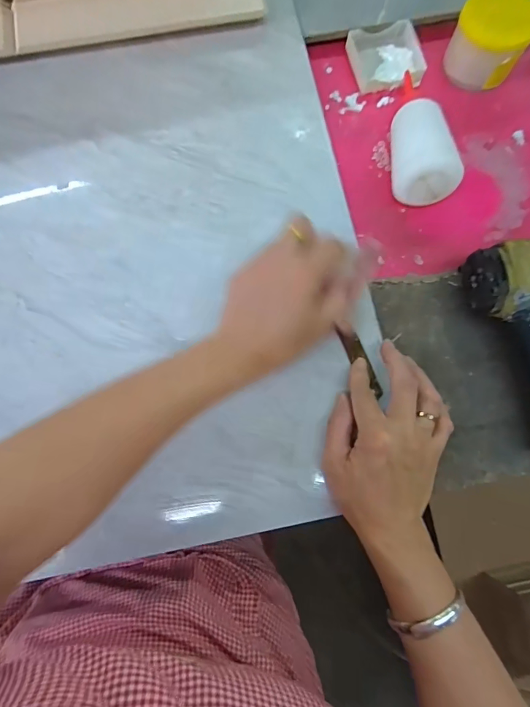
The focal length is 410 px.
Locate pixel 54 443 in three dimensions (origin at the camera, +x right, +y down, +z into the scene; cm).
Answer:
(-12.5, 5.4, 24.3)

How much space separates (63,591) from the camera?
411 mm

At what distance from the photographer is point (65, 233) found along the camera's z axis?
0.422 metres

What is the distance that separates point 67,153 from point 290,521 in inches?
17.36

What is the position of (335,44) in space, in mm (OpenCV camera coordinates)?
(83, -362, 479)

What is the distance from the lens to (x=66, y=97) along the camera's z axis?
1.468 ft

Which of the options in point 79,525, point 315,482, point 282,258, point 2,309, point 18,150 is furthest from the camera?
point 18,150

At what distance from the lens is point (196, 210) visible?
0.421 metres

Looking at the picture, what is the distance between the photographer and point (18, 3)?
1.494 feet

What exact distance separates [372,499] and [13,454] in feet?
0.831

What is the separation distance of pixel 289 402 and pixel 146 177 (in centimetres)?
27.7

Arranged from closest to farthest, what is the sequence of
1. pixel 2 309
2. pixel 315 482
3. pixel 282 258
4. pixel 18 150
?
1. pixel 282 258
2. pixel 315 482
3. pixel 2 309
4. pixel 18 150

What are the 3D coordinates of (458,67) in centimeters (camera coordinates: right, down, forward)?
(21.7, -32.1, 45.9)

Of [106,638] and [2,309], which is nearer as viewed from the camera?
[106,638]

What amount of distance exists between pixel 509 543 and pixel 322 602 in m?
0.389

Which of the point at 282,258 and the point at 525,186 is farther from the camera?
the point at 525,186

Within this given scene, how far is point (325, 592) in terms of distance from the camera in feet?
2.739

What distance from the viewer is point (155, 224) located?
0.419 m

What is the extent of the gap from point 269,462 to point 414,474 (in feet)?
0.409

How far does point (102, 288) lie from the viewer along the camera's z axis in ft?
1.334

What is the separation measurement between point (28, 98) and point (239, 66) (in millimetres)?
233

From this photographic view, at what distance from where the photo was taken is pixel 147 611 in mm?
358

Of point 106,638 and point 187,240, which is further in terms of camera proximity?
point 187,240
